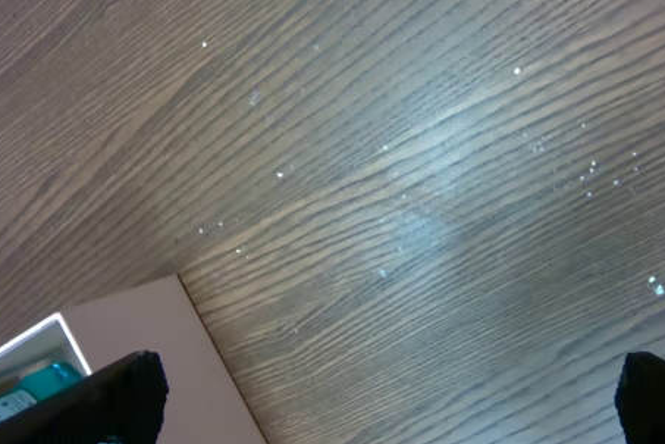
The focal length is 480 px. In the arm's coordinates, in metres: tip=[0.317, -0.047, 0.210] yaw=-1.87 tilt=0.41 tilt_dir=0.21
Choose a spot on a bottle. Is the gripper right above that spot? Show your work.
Bottle: at (57, 375)
Spot straight below the gripper: (457, 233)
Error right in the picture ≈ -0.308 m
Error up in the picture ≈ -0.120 m
Picture right, in the arm's axes = (cos(yaw), sin(yaw)) = (cos(-1.87), sin(-1.87)) = (-0.295, -0.956)
Picture up, in the arm's axes = (-sin(yaw), cos(yaw)) = (0.956, -0.295)
Move = error right * picture right + error up * picture up = -0.308 * (-0.295, -0.956) + (-0.120) * (0.956, -0.295) = (-0.024, 0.330) m
Goal = tip + move = (0.317, -0.047) + (-0.024, 0.330) = (0.293, 0.283) m
Distance to move = sqrt((-0.024)^2 + 0.330^2) = 0.331 m
Lined up (within 0.02 m)? 0.331 >= 0.02, so no
